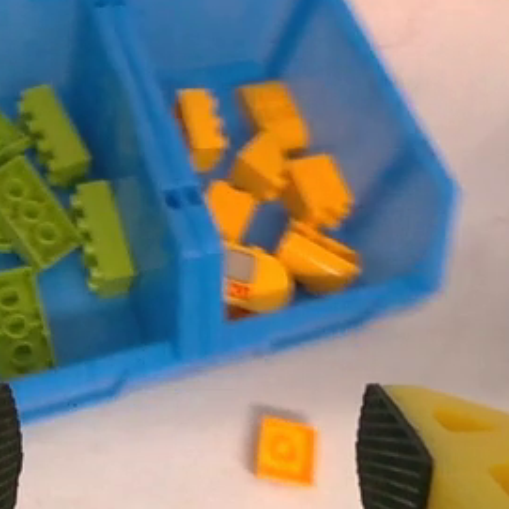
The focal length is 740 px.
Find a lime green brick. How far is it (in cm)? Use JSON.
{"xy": [38, 228], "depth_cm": 43.0}
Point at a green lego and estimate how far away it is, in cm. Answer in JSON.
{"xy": [64, 153], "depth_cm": 45.7}
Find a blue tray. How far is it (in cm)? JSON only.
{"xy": [123, 30], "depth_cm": 42.1}
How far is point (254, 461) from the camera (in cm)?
41.1
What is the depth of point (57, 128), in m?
0.466
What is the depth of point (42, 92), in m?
0.480
